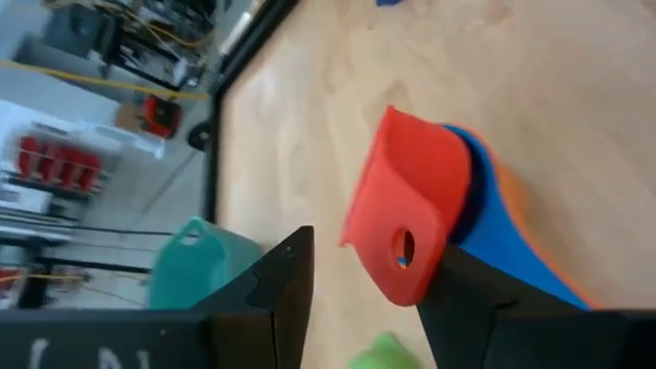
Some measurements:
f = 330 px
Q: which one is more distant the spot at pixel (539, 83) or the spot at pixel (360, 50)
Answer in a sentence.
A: The spot at pixel (360, 50) is the farther one.
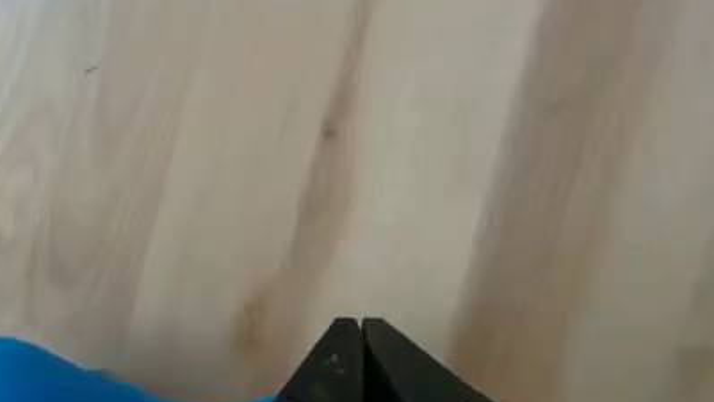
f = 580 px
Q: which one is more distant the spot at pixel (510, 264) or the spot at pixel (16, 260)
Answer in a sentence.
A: The spot at pixel (16, 260) is the farther one.
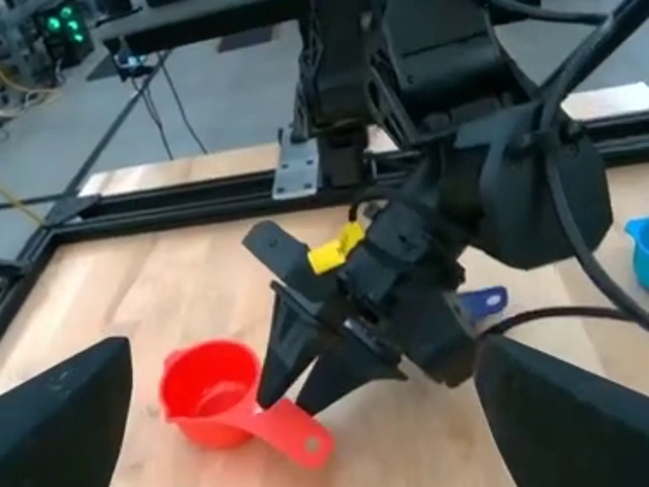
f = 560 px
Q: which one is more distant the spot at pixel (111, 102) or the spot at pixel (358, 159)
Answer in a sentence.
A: The spot at pixel (111, 102) is the farther one.
